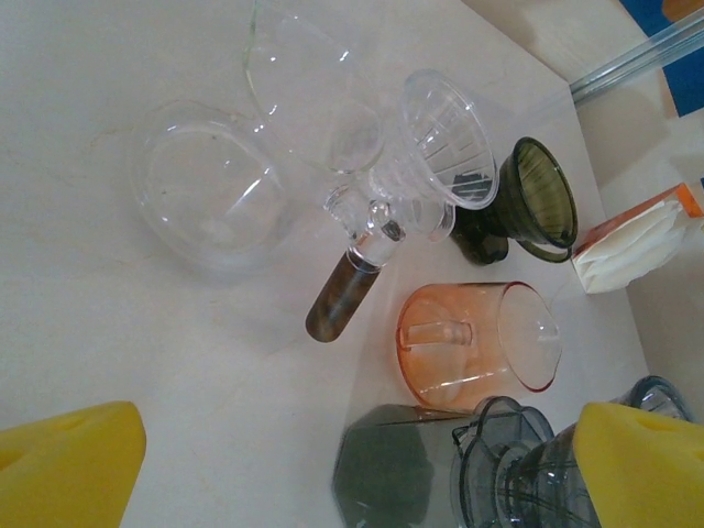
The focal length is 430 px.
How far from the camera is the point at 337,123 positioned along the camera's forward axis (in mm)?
351

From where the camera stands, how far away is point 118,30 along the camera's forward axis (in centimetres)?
25.1

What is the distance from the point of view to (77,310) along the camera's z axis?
20.0 centimetres

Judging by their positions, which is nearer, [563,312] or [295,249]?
[295,249]

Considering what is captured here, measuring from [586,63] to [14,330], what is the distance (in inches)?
34.69

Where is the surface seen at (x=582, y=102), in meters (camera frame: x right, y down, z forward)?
(0.433, -0.303, 0.807)

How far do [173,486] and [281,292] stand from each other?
4.71 inches

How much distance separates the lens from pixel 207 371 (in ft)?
0.760

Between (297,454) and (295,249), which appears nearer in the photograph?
(297,454)

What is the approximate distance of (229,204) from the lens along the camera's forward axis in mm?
267

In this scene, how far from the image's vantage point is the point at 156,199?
0.784 feet

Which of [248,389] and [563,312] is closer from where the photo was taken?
[248,389]

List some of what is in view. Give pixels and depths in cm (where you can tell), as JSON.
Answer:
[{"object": "small clear glass bowl", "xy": [208, 198]}, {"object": "brown handle", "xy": [342, 297], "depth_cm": 22.0}]

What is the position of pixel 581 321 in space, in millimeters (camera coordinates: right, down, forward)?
(290, 74, 544)

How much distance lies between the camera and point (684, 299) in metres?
0.670

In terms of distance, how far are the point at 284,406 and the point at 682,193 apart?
0.578 meters

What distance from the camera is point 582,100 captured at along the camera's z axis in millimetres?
804

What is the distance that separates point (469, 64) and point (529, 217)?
0.917ft
